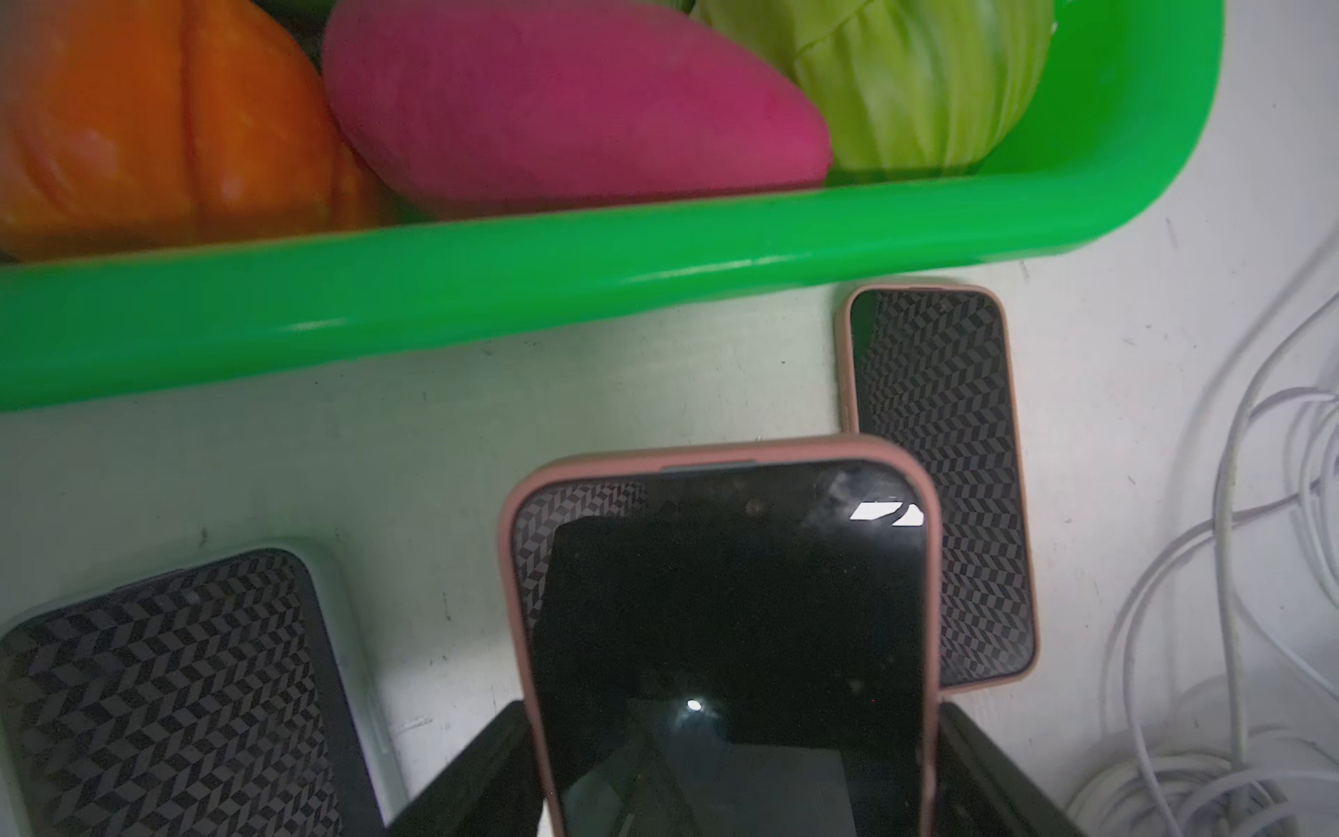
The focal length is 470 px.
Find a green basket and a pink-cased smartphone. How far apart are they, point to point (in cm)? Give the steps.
Green basket: at (169, 318), depth ~ 6.2 cm
Pink-cased smartphone: at (722, 582), depth ~ 7.5 cm
Difference in the image plane ~ 8.4 cm
Depth difference = 7.5 - 6.2 = 1.3 cm
Total distance = sqrt(difference in the image plane**2 + depth difference**2) = sqrt(8.4**2 + 1.3**2) = 8.5 cm
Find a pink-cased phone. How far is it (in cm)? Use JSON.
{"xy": [602, 466], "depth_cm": 7.5}
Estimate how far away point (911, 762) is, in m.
0.08
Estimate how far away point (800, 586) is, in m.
0.07
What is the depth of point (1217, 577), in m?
0.23
